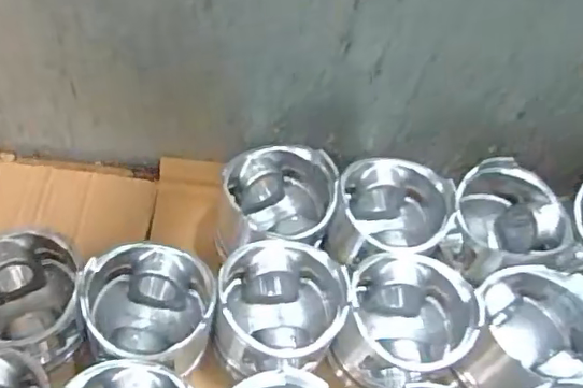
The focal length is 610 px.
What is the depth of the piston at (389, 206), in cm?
49.8
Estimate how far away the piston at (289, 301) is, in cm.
44.8
